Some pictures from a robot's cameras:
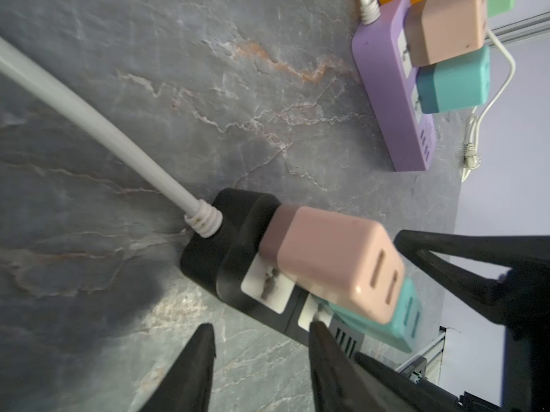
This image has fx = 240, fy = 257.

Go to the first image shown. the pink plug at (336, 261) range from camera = 8 centimeters.
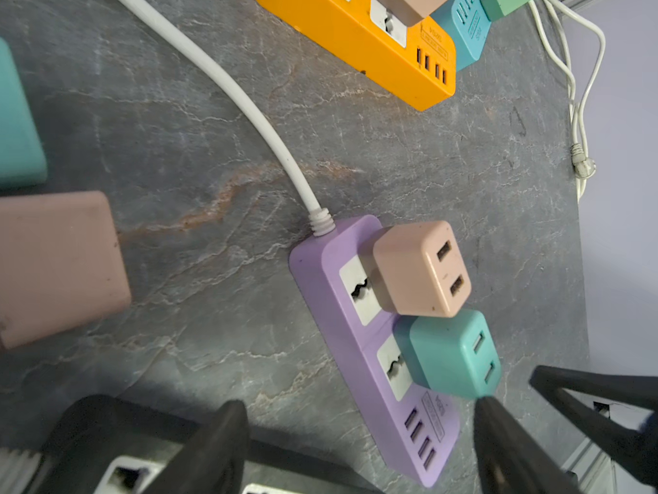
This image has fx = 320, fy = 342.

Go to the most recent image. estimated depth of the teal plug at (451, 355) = 16 centimeters.
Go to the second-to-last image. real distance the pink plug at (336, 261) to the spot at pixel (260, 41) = 12 centimeters.
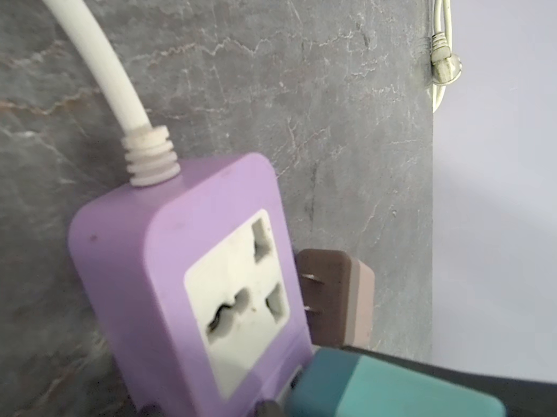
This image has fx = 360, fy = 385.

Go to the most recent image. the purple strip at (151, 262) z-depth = 7 centimeters.
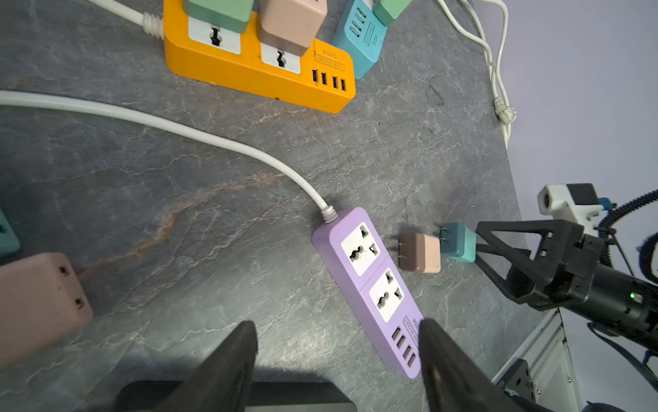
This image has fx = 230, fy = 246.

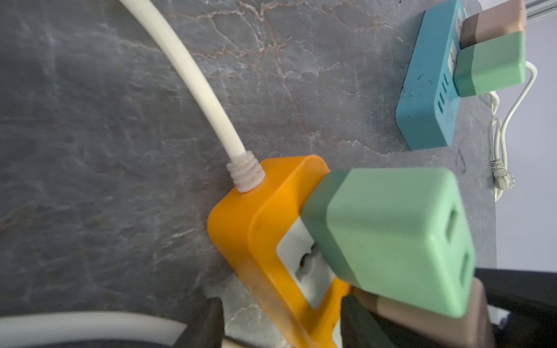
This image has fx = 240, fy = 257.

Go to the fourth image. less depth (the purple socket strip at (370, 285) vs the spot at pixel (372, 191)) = The purple socket strip at (370, 285).
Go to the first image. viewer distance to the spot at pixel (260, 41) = 13 centimeters.
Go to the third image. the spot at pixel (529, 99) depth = 51 centimeters.
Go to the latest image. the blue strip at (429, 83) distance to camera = 21 centimeters.
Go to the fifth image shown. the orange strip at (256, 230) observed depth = 8 centimeters.
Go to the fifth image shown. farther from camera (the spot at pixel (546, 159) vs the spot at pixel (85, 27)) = The spot at pixel (546, 159).
